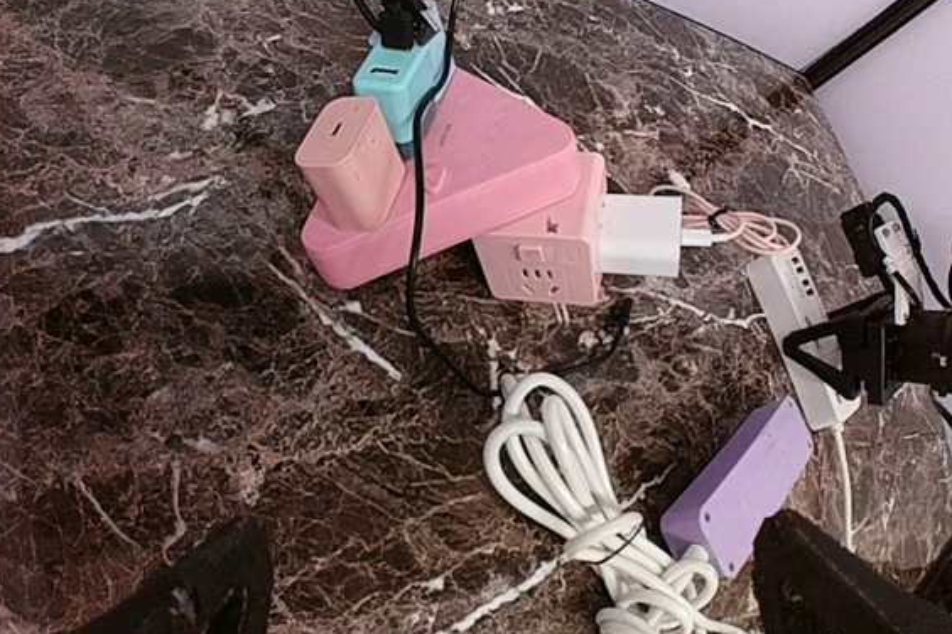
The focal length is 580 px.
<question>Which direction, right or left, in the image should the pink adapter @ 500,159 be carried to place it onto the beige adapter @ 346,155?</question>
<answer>left</answer>
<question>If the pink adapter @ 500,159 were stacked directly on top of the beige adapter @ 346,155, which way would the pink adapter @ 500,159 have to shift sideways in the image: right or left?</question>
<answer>left</answer>
